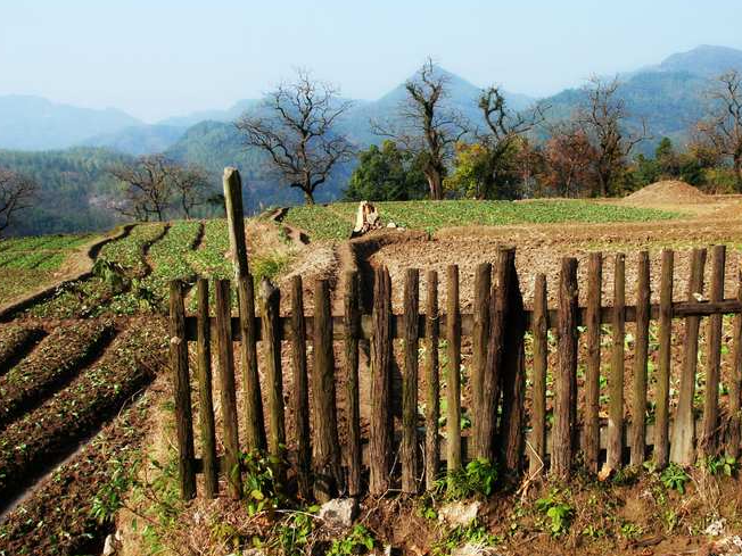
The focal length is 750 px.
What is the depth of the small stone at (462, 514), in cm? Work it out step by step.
Edge pixels: (438, 516), (479, 511)
Actual size ≈ 25.3 cm
Size in the image = √((479 − 438)² + (516 − 511)²) = 41 px
Depth = focal length × actual size / size in the image = 750 × 25.3 / 41 = 462.8 cm
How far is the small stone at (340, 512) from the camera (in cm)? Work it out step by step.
Edge pixels: (317, 512), (358, 512)
Actual size ≈ 24.9 cm
Size in the image = 358 − 317 = 41 px
Depth = focal length × actual size / size in the image = 750 × 24.9 / 41 = 455.5 cm
